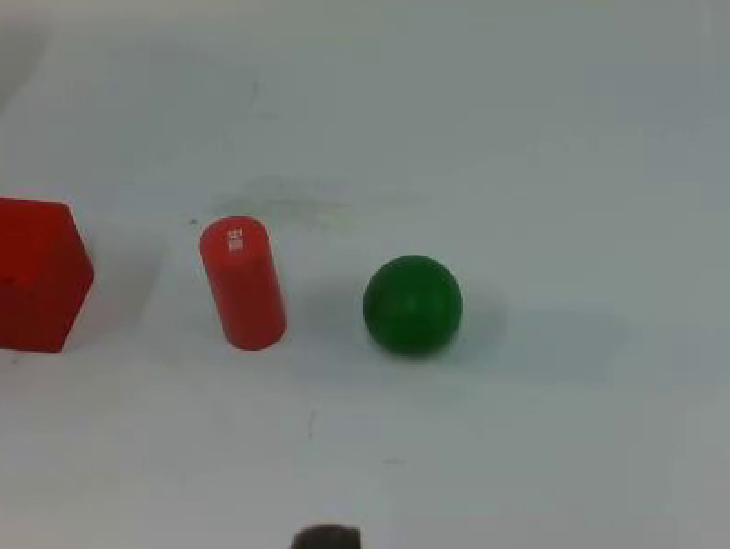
Is the breadth of the ball smaller than 7 centimeters? Reply YES or NO.

YES

Do you know how wide the red cylinder is?

2.7 centimeters

